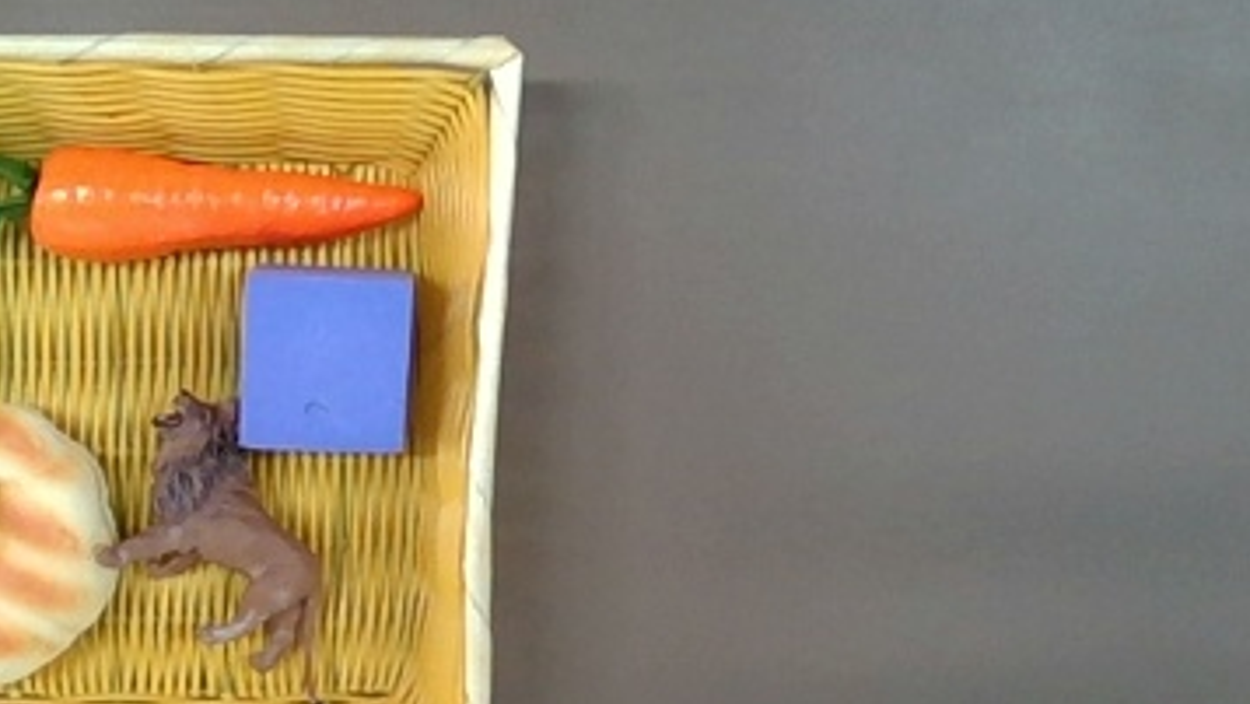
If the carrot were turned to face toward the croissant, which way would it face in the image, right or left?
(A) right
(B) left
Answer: (B) left
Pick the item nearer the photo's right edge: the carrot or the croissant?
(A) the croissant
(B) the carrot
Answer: (B) the carrot
